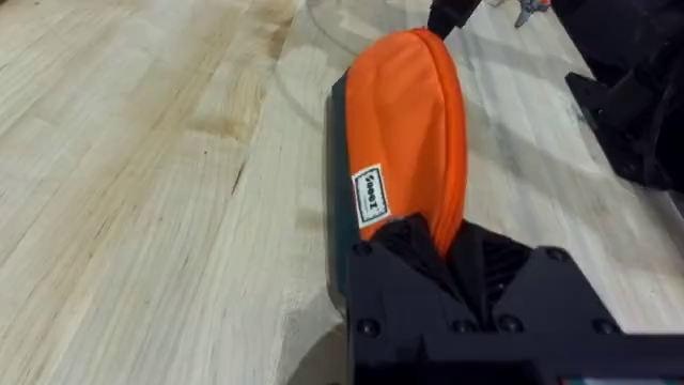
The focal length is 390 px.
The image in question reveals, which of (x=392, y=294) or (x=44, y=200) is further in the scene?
(x=44, y=200)

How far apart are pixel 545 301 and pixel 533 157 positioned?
0.295 meters

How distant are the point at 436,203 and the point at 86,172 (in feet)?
0.671

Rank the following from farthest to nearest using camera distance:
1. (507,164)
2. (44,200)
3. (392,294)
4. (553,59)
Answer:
(553,59) → (507,164) → (44,200) → (392,294)

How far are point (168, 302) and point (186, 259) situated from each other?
0.085 feet

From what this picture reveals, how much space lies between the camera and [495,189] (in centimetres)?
34.5

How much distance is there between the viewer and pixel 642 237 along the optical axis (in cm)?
36.9

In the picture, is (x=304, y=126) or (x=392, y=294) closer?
(x=392, y=294)

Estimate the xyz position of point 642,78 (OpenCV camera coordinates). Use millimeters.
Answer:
(338, -131, 433)

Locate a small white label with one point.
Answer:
(368, 194)

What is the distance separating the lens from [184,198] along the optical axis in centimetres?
24.3

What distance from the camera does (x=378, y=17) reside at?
1.607ft

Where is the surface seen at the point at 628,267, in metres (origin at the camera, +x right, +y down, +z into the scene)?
(0.249, 0.061, 0.334)

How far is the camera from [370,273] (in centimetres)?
15.0

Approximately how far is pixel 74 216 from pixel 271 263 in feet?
0.365

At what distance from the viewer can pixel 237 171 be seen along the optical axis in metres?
0.269

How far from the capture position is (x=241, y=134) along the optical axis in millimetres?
292

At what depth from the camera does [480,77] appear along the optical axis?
18.59 inches
